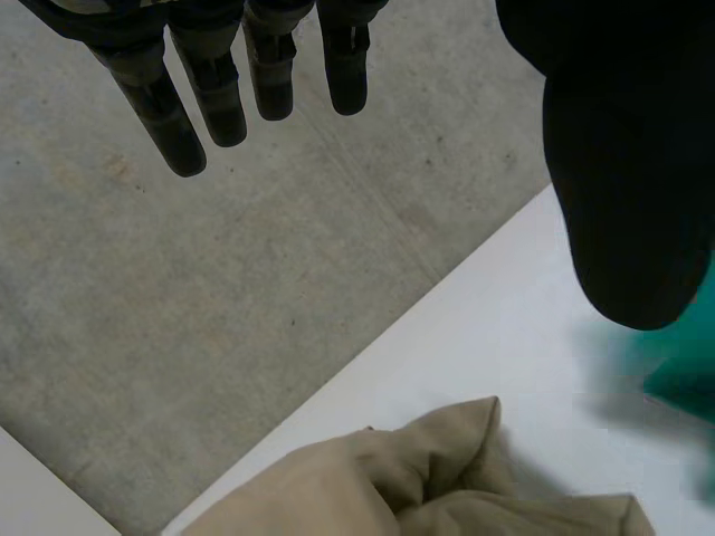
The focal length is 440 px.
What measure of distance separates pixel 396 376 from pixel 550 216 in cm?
30.4

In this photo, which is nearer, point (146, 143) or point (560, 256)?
point (560, 256)

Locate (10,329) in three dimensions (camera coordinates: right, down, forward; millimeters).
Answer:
(-443, 74, 554)

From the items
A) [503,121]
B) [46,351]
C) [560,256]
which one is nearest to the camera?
[560,256]

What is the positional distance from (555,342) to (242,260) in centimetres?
41.8

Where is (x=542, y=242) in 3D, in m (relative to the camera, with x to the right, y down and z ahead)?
(0.224, -0.035, 0.533)

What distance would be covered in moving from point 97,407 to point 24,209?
272 mm

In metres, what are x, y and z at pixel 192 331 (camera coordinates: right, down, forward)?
(-0.229, 0.082, 0.603)

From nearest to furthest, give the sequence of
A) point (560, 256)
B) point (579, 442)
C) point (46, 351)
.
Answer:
point (579, 442)
point (560, 256)
point (46, 351)

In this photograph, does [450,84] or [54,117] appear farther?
[450,84]

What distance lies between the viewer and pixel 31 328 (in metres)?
0.559

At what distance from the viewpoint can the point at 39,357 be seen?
0.563 m

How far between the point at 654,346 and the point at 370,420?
273 mm

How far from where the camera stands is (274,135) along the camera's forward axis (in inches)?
24.07

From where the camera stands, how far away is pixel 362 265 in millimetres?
651

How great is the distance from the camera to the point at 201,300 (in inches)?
23.74

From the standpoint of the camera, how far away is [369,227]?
65.0 centimetres

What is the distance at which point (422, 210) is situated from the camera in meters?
0.667

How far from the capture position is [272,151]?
61.2 centimetres

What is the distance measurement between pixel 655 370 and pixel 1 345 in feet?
2.292

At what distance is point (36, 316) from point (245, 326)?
0.262 metres

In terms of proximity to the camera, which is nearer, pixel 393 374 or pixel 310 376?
pixel 393 374

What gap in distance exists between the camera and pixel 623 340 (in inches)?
12.06
